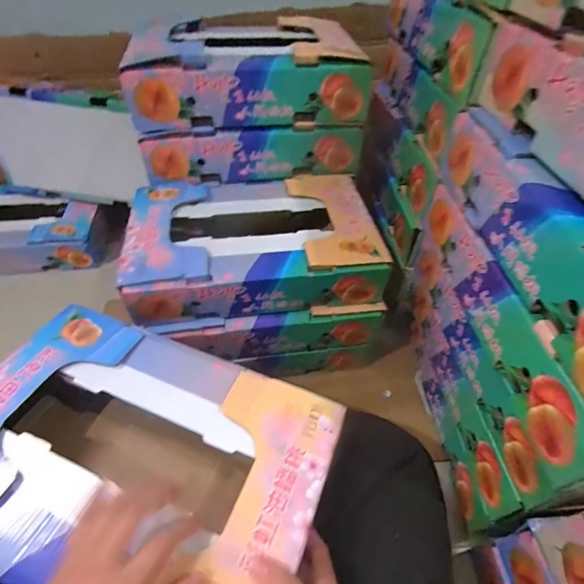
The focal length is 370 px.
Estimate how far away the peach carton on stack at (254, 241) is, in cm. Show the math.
Opposite edges: (117, 279), (389, 252)
Real size ≈ 46.8 cm
Apparent size = √((389 − 117)² + (279 − 252)²) = 273 px
Depth = focal length × real size ÷ apparent size = 370 × 46.8 ÷ 273 = 63.4 cm
